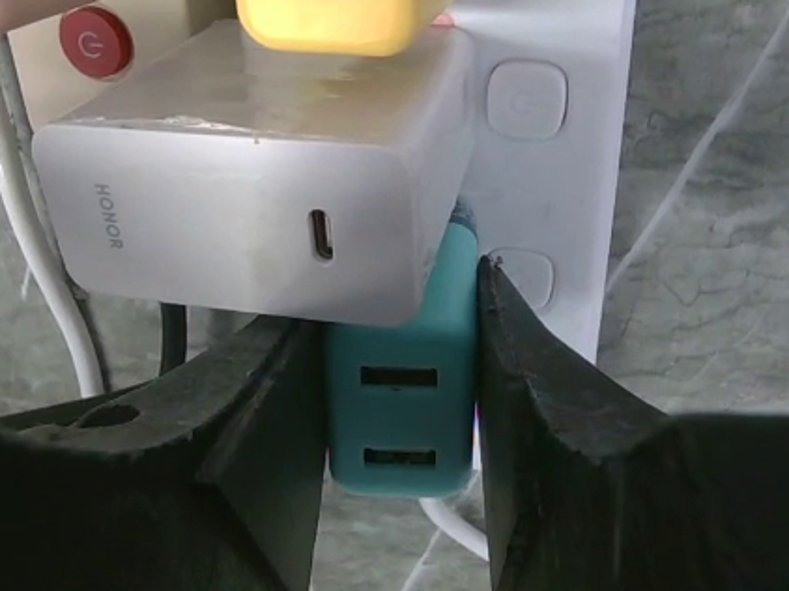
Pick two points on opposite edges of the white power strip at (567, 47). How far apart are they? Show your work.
True size ≈ 2.9 cm
Endpoints: (475, 40), (629, 53)
Size in pixels = √((629 - 475)² + (53 - 40)²) = 155 px
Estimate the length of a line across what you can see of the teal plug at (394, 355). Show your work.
True size ≈ 1.9 cm
Endpoints: (325, 354), (475, 357)
Size in pixels = √((475 - 325)² + (357 - 354)²) = 150 px
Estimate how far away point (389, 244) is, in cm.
9.7
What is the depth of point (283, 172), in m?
0.09
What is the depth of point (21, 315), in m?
0.24
